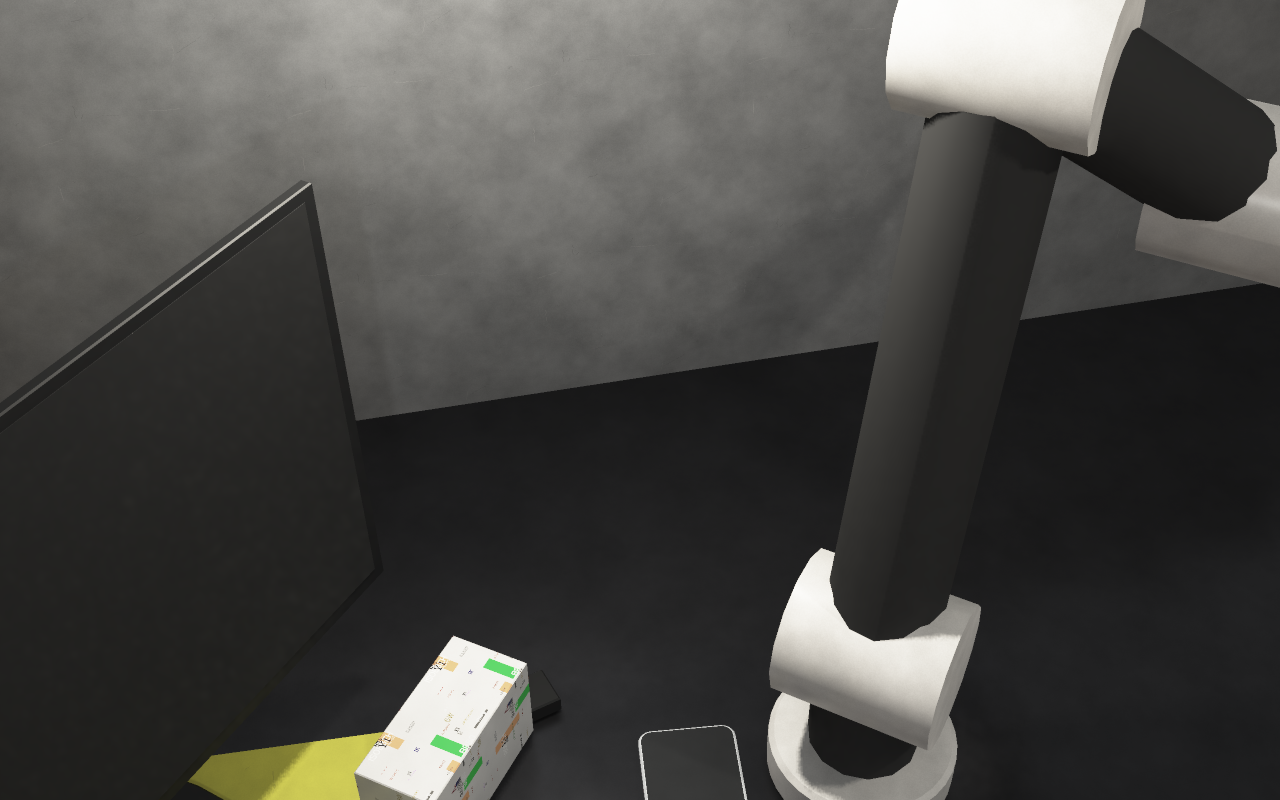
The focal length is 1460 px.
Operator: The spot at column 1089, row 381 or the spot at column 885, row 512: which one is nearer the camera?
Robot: The spot at column 885, row 512
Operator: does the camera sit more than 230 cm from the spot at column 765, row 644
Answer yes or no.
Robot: No
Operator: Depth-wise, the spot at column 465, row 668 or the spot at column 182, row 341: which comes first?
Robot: The spot at column 182, row 341
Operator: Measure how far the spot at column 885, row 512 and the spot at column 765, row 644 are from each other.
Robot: 29.4 cm
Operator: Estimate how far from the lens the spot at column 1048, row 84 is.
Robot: 75.9 cm
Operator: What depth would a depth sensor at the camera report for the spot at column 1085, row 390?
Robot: 140.4 cm
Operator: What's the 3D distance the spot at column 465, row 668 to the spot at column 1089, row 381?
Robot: 70.1 cm
